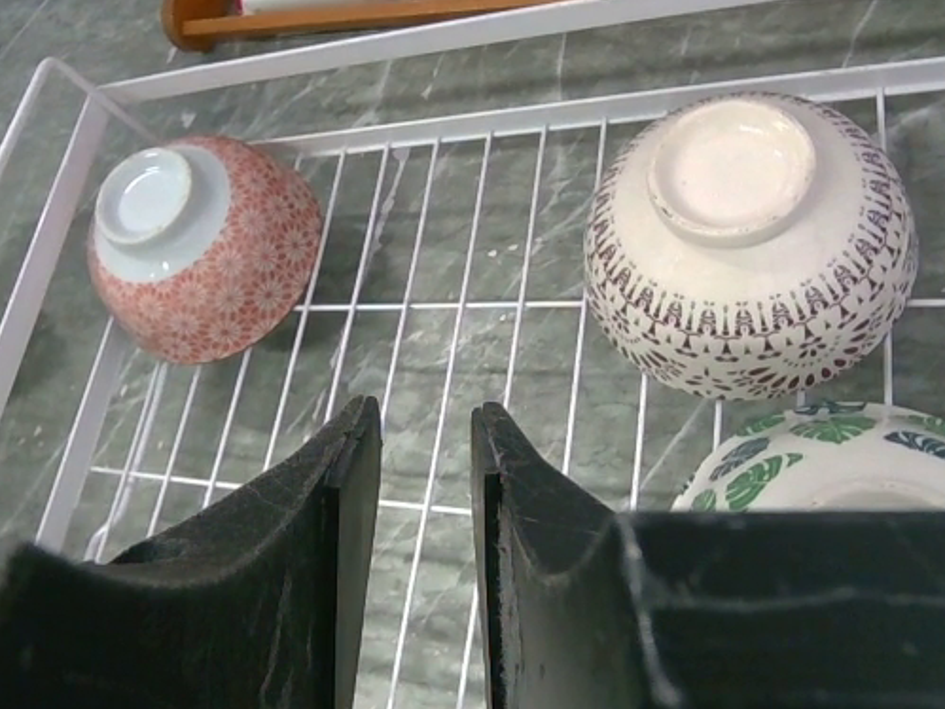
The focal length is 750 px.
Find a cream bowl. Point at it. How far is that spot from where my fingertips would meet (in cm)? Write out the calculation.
Where the fingertips would meet: at (438, 408), depth ≈ 14.9 cm
Cream bowl: at (752, 245), depth ≈ 22.1 cm
Ahead = object depth − fingertip depth = 22.1 − 14.9 = 7.2 cm
Right of the fingertips ≈ 9.2 cm
Down from the fingertips ≈ -4.0 cm
Straight-line distance = √(ahead² + right² + down²) = √(7.2² + 9.2² + (-4.0)²) = 12.3 cm
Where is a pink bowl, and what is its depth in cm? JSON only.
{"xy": [203, 245], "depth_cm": 31.8}
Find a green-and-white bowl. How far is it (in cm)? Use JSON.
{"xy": [866, 454], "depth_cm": 19.8}
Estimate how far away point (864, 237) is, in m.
0.221
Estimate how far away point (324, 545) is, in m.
0.090
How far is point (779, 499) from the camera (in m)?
0.201
